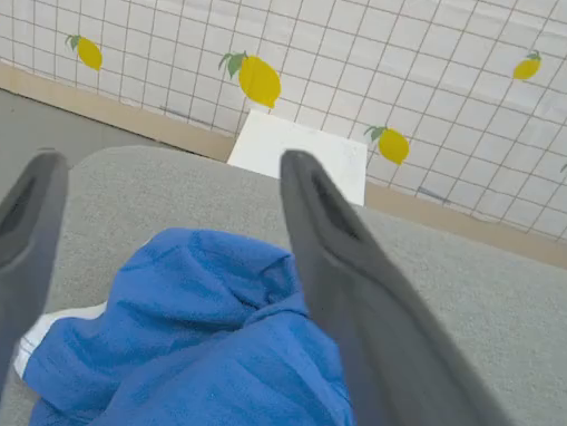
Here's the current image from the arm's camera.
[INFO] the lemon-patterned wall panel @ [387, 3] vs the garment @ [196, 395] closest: the garment
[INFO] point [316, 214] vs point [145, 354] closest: point [316, 214]
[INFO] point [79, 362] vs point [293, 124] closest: point [79, 362]
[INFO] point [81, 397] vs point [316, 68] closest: point [81, 397]
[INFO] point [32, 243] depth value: 7.9 cm
